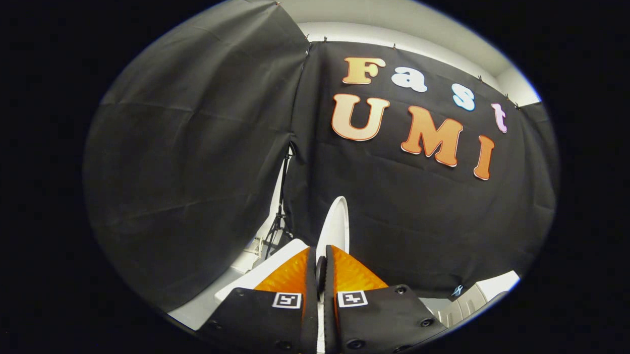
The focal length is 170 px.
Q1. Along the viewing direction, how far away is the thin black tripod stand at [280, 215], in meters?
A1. It's roughly 1.222 metres from the lens.

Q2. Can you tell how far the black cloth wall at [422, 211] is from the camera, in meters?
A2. It's about 0.808 metres away.

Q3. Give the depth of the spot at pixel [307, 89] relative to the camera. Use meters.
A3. 1.045 metres from the camera.

